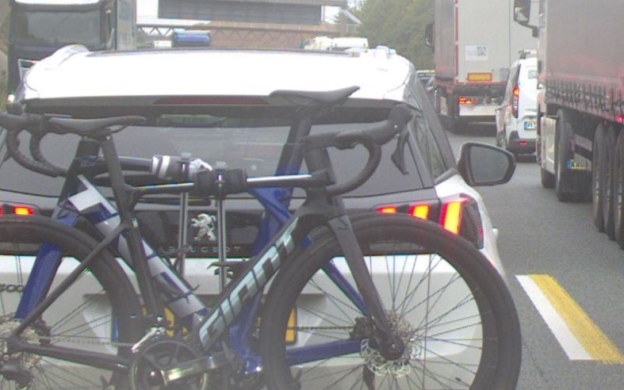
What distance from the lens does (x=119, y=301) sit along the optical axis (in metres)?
6.98

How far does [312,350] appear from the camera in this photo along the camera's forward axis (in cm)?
749

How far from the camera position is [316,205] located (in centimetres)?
703

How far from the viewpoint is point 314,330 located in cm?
711

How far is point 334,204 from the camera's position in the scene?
22.9 feet

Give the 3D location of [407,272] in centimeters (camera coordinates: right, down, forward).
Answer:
(26, 21, 750)

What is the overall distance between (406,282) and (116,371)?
83 cm

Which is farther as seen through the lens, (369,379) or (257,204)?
(369,379)

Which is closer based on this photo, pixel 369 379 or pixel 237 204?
pixel 237 204

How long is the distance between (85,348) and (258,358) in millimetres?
468

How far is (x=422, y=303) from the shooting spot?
744 cm

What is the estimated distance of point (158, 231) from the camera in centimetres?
700

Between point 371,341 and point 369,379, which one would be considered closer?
point 371,341

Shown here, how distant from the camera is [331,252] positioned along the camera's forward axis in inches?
276

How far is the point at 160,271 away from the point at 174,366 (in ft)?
0.85

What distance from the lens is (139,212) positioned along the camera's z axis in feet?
23.1

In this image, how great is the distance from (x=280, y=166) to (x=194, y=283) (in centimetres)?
41

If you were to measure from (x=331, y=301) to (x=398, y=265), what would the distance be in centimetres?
24

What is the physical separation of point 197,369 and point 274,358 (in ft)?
0.68

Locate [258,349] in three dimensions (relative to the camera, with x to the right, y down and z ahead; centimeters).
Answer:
(-14, 40, 713)

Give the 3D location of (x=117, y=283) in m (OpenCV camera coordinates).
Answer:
(-0.49, 0.22, 6.94)
